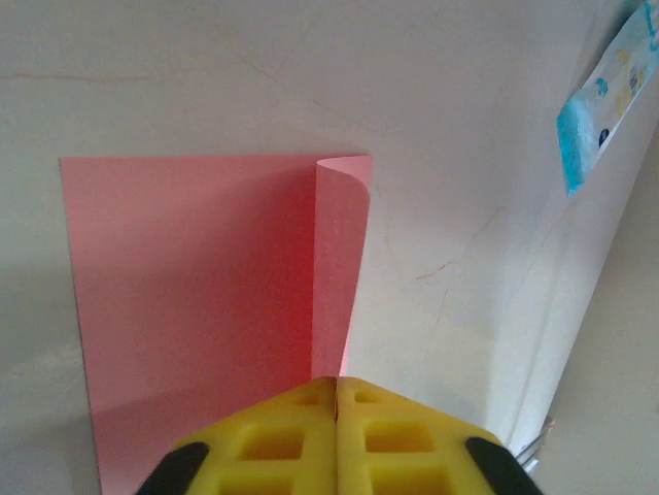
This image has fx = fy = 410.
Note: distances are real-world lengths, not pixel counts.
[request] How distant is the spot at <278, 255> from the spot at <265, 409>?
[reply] 2.5 inches.
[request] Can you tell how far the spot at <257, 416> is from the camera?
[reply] 2.9 inches.
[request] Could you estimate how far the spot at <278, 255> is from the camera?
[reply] 5.2 inches.
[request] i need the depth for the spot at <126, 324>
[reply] 4.0 inches.
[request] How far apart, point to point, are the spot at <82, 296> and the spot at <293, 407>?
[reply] 2.2 inches.
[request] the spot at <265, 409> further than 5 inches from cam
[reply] Nope.
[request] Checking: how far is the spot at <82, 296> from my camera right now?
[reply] 3.7 inches.
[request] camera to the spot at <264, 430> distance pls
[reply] 2.8 inches.
